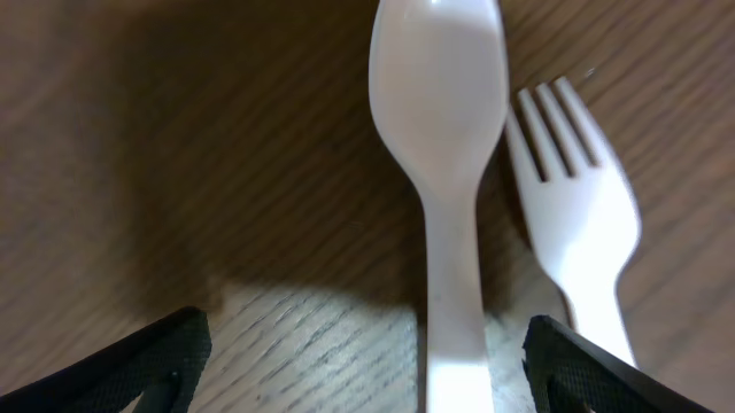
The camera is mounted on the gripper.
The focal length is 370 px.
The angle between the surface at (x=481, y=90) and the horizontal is 5 degrees.
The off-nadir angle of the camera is 10 degrees.
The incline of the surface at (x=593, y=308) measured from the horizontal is 5 degrees.
